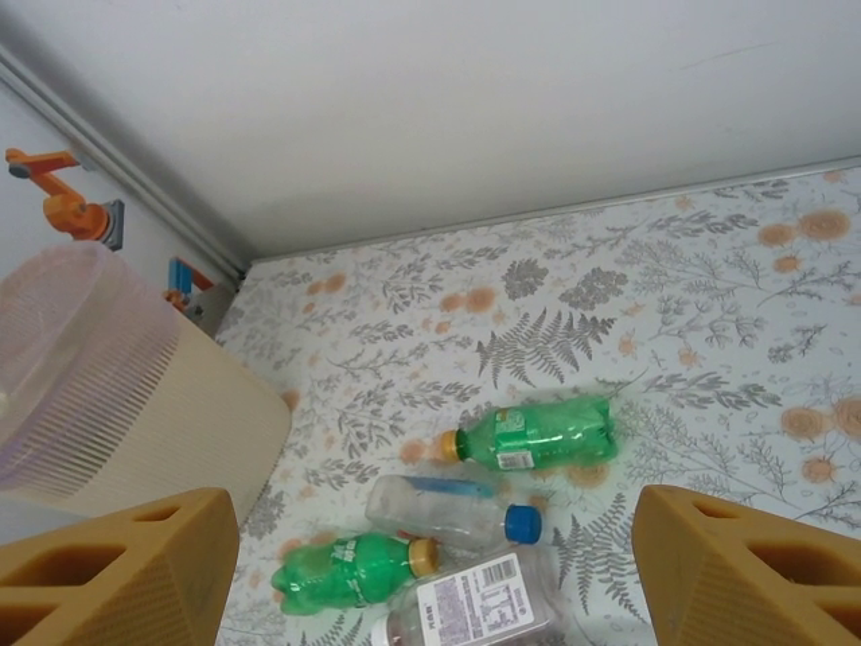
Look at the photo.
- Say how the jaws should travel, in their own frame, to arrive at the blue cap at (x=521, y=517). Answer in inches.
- 3 in to the right / 11 in down / 10 in forward
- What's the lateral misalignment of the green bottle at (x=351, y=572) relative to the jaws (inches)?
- 3 in to the left
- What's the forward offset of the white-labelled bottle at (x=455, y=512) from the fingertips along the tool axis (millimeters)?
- approximately 273 mm
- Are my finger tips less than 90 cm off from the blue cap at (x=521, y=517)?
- yes
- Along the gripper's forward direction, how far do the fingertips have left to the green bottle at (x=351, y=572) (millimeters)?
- approximately 249 mm
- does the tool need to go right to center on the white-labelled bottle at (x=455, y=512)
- yes
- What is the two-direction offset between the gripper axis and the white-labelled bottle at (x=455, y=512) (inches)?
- 1 in to the right / 11 in down
